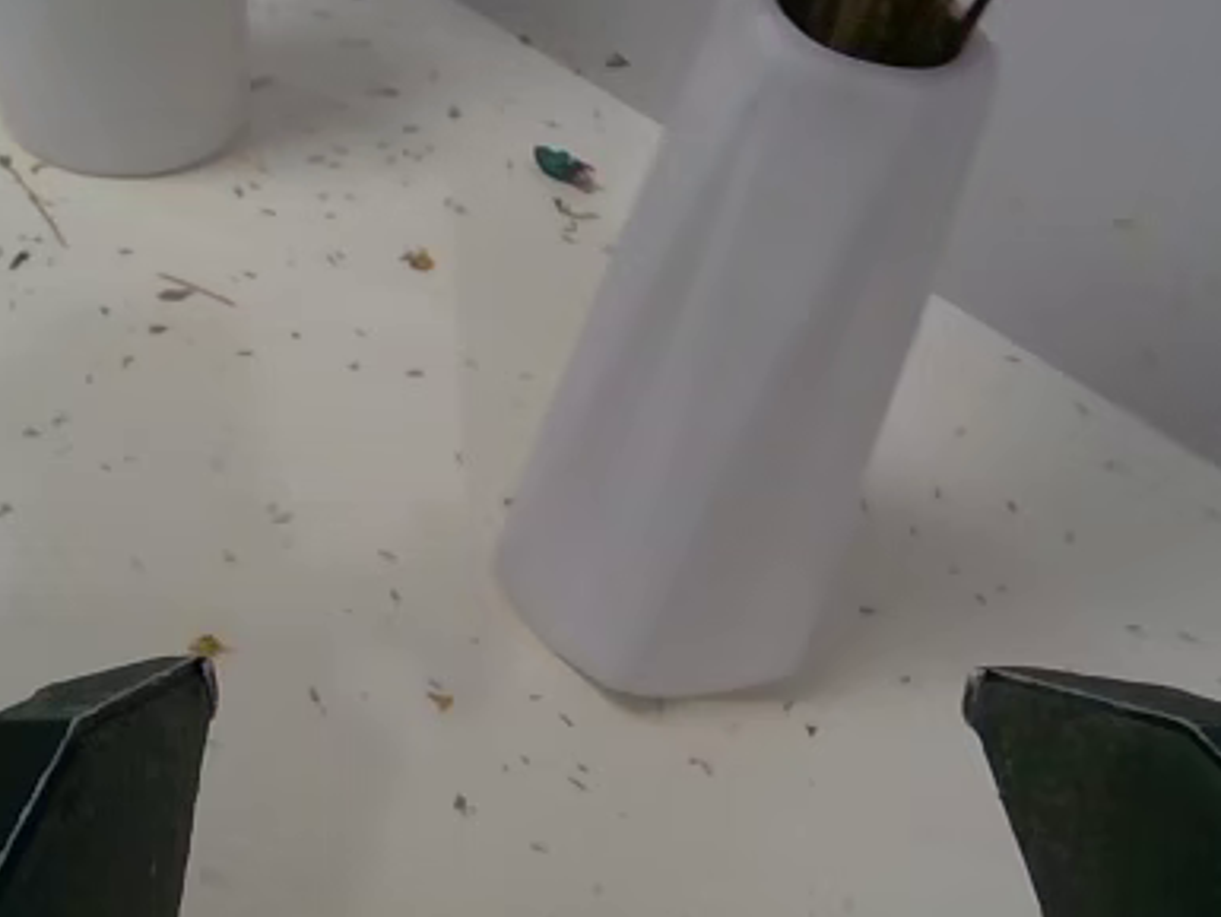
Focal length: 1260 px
| the tall vase at (x=683, y=512) real width | 2.2 in |
